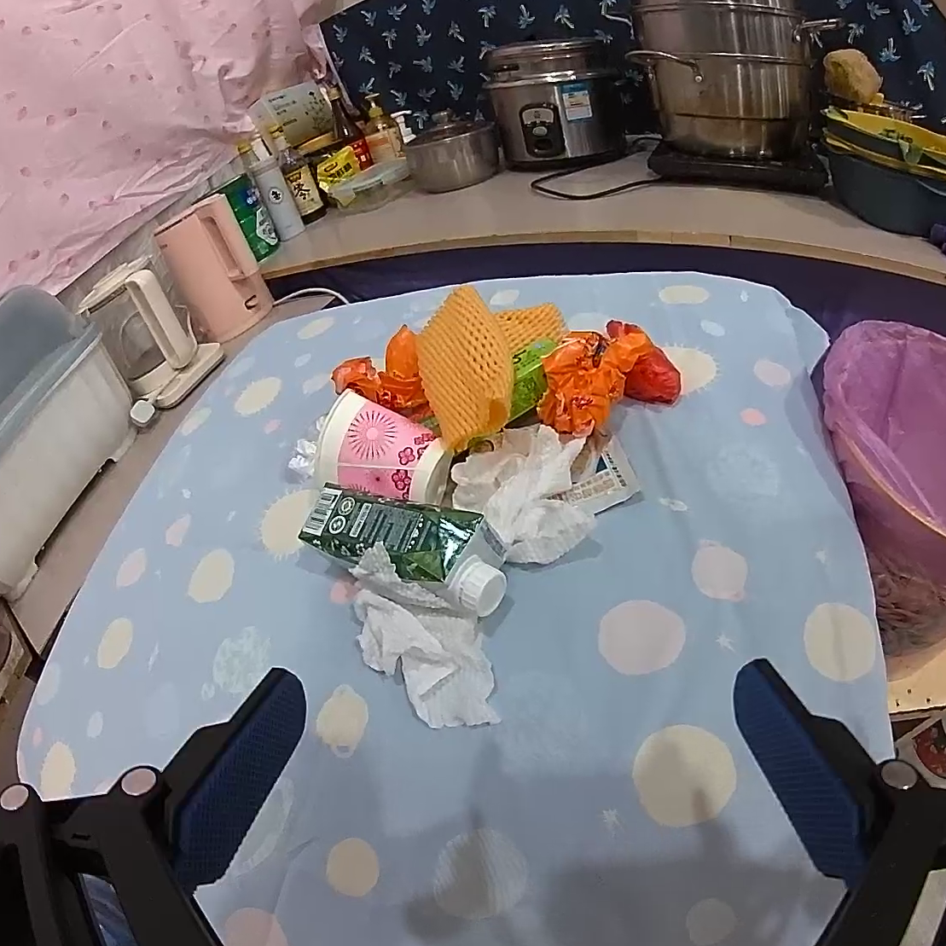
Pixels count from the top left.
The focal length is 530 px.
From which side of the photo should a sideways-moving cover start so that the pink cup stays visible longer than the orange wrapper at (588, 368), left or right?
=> Right
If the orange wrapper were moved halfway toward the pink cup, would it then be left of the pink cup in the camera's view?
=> No
